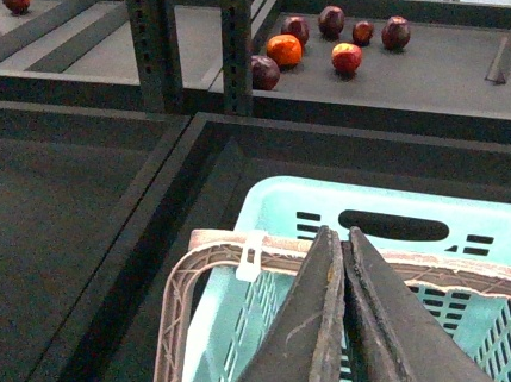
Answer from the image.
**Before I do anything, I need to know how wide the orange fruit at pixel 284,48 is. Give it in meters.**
0.088 m

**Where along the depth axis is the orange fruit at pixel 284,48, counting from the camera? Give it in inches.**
47.3 in

